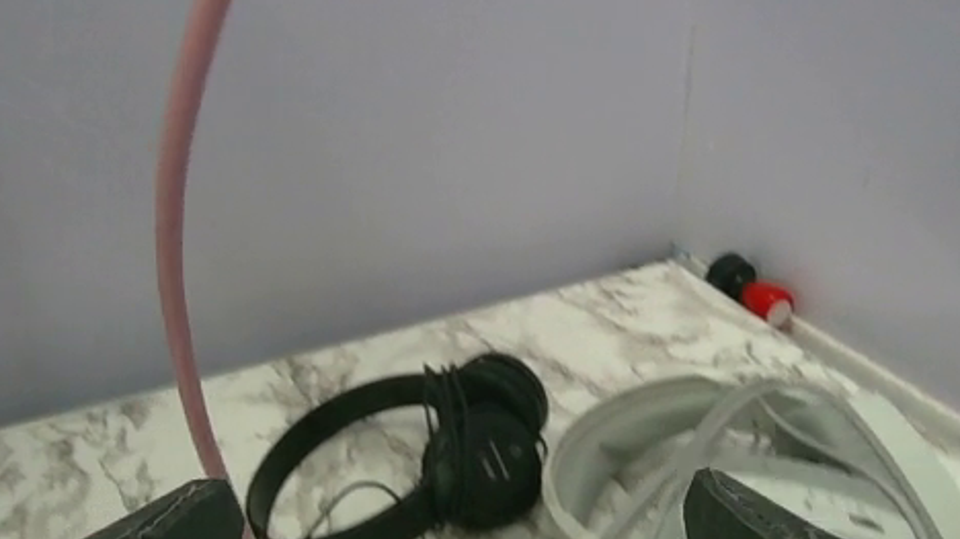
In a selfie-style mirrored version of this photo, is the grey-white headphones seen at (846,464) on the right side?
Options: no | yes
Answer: no
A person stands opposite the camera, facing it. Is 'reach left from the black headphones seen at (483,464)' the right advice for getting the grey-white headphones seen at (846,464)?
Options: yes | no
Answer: yes
